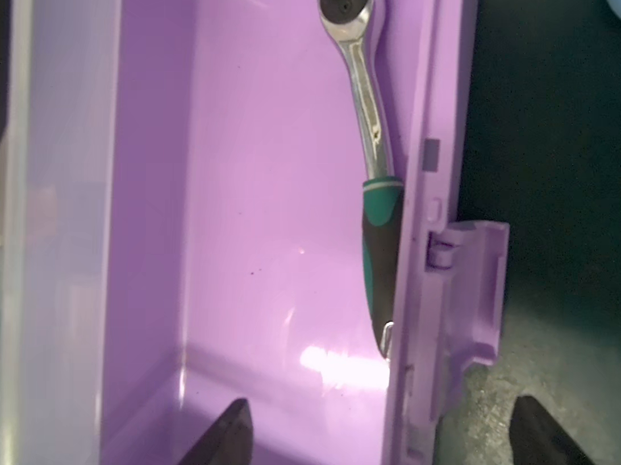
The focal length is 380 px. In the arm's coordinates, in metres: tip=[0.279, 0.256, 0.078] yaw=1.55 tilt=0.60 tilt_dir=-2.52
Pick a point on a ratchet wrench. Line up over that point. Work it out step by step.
Ratchet wrench: pixel (366, 107)
Where the gripper would land: (369, 426)
Error right in the image ≈ -0.022 m
Error up in the image ≈ 0.089 m
Image right, in the arm's axes = (cos(yaw), sin(yaw)) = (cos(1.55), sin(1.55)) = (0.021, 1.000)
Image up, in the arm's axes = (-sin(yaw), cos(yaw)) = (-1.000, 0.021)
Move = error right × image right + error up × image up = -0.022 × (0.021, 1.000) + 0.089 × (-1.000, 0.021) = (-0.089, -0.020) m
New position = tip + move = (0.279, 0.256) + (-0.089, -0.020) = (0.190, 0.236) m
Distance to move = √((-0.089)² + (-0.020)²) = 0.091 m
Lined up to begin with (within 0.02 m)? 0.091 ≥ 0.02, so no
